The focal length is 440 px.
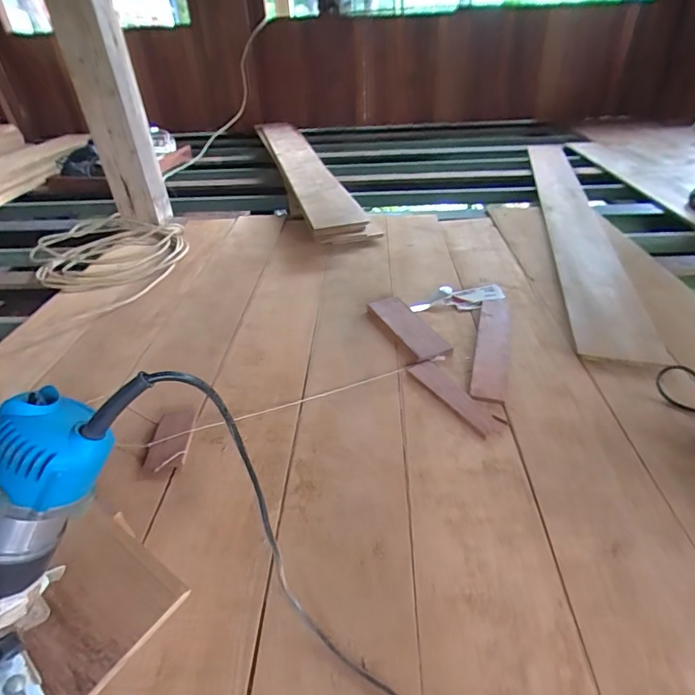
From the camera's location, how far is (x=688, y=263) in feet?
3.976

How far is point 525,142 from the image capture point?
2.244 metres

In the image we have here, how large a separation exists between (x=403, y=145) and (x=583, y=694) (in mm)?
2403

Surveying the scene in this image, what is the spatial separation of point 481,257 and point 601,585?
93.6 cm

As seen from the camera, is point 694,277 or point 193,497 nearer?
point 193,497

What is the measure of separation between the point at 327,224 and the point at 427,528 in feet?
3.229

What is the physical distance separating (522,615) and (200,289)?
3.422ft

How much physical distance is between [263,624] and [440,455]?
364 mm

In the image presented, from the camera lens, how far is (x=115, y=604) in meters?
0.487

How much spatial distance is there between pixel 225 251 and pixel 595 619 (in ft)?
4.226

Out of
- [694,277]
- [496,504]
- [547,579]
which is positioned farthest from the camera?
[694,277]

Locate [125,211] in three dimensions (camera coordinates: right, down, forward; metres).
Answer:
(-0.782, -0.477, 1.539)

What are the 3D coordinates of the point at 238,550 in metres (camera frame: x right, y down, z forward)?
(-0.152, 0.286, 0.614)

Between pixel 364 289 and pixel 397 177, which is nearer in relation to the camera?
pixel 364 289

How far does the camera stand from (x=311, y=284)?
1214 millimetres

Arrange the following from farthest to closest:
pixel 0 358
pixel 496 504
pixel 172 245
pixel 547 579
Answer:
pixel 172 245, pixel 0 358, pixel 496 504, pixel 547 579

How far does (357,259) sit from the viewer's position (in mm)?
1316

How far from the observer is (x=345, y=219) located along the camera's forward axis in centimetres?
137.0

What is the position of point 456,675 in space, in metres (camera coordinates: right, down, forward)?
(0.123, 0.370, 0.494)

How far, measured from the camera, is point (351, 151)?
8.108ft

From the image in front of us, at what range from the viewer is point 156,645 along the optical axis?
1.728ft

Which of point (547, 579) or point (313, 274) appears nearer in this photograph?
point (547, 579)

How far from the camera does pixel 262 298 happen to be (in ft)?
3.784
